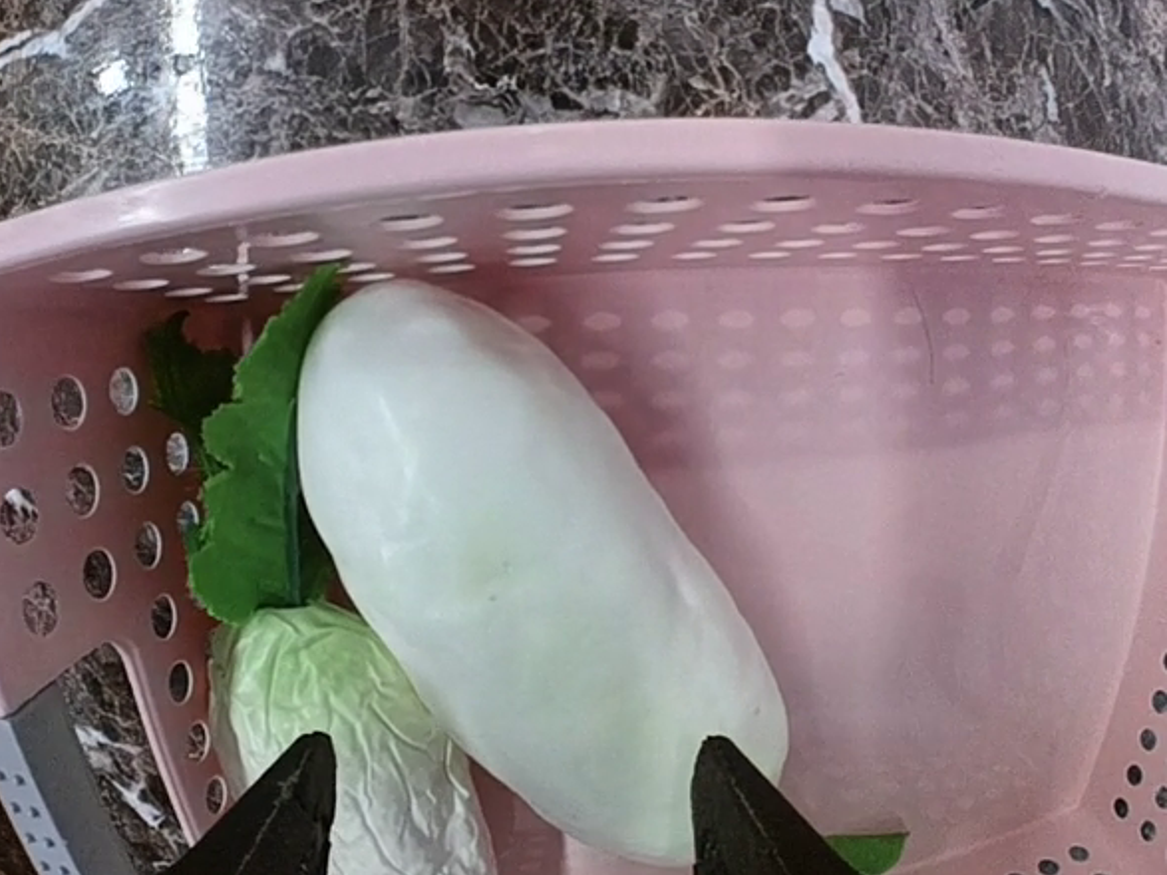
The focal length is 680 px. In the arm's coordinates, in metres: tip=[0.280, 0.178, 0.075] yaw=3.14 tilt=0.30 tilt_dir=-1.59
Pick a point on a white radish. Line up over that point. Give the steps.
White radish: pixel (505, 545)
Going straight down, the gripper lands at: (514, 734)
Gap right in the image ≈ -0.001 m
Gap up in the image ≈ 0.033 m
Image right, in the arm's axes = (cos(yaw), sin(yaw)) = (cos(3.14), sin(3.14)) = (-1.000, 0.002)
Image up, in the arm's axes = (-sin(yaw), cos(yaw)) = (-0.002, -1.000)
Move = gap right × image right + gap up × image up = -0.001 × (-1.000, 0.002) + 0.033 × (-0.002, -1.000) = (0.001, -0.033) m
New position = tip + move = (0.280, 0.178) + (0.001, -0.033) = (0.281, 0.145) m
Length of the move = √(0.001² + (-0.033)²) = 0.033 m
Lined up before the move (within 0.02 m)? 0.033 ≥ 0.02, so no
